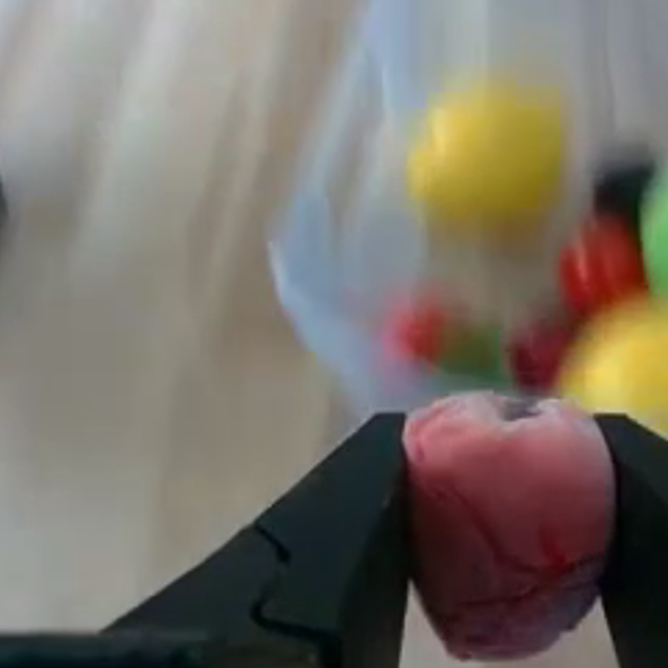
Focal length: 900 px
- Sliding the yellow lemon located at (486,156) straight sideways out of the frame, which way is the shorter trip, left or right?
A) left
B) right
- B
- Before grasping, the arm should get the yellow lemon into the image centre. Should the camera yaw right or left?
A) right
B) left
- A
